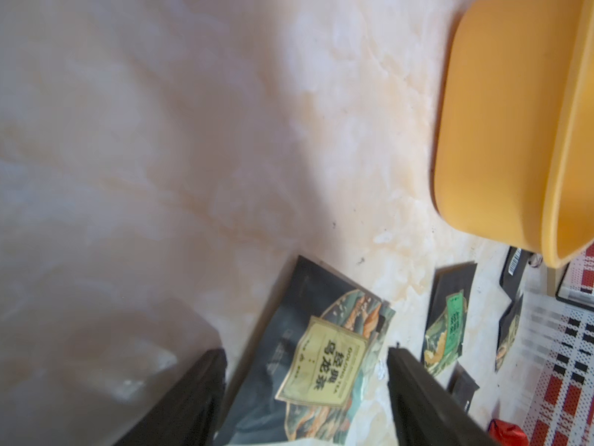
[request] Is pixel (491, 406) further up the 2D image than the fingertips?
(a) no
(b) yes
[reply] a
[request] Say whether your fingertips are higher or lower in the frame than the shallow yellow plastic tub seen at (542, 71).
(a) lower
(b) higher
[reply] a
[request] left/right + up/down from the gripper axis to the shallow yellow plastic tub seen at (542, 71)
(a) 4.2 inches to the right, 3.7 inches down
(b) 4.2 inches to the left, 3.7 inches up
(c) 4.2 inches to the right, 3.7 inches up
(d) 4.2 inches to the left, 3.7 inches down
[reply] c
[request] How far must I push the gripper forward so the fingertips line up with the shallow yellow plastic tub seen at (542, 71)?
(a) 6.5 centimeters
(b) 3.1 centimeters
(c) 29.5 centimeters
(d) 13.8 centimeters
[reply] a
